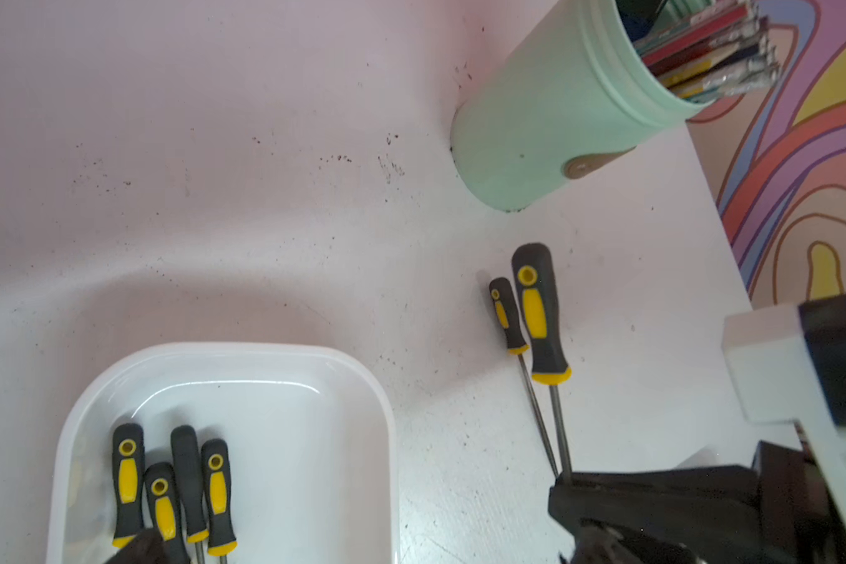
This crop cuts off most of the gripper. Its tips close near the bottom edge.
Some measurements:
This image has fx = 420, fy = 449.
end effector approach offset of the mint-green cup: 23.2 cm
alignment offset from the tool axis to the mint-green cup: 12.9 cm to the right / 8.2 cm up
